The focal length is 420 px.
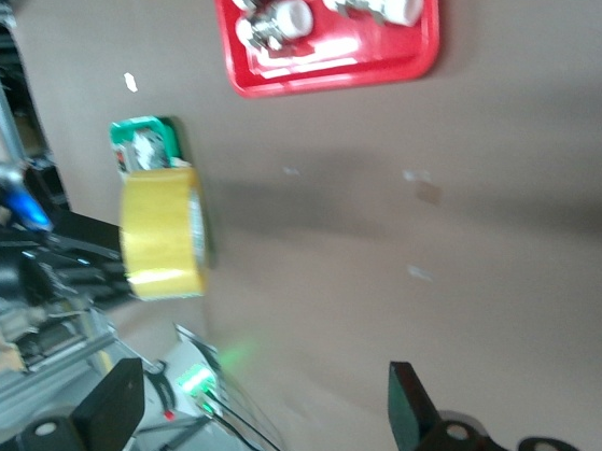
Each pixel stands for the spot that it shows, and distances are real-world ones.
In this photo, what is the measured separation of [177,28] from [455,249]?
0.59 m

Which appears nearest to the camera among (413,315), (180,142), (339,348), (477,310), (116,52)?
(477,310)

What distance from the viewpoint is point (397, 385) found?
0.13 meters

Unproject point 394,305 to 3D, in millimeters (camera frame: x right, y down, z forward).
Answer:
(133, 113, 594)

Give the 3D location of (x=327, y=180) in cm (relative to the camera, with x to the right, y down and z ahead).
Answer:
(3.9, -6.5, 59.8)

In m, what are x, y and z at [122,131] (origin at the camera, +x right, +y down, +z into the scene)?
(-0.407, -0.214, 0.939)

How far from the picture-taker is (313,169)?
61.2cm

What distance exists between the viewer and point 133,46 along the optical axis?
0.84m

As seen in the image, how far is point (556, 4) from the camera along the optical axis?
351 mm

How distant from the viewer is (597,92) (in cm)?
35.4

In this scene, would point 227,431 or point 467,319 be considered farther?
point 227,431

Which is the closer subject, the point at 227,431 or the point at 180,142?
the point at 180,142

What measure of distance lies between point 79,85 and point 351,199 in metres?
0.90

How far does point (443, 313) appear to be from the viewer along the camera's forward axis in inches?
21.35

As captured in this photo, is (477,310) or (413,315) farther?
(413,315)

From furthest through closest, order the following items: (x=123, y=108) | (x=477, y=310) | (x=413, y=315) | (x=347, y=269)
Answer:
(x=123, y=108)
(x=347, y=269)
(x=413, y=315)
(x=477, y=310)

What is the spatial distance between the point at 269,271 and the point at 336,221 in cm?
21.5

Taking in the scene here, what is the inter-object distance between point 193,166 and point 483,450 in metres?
0.80

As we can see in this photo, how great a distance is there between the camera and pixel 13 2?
1.21 m

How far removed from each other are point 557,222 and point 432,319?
8.28 inches

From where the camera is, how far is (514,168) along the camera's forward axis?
0.42 m

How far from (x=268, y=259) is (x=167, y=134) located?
324 mm

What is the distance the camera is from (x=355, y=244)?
0.60m
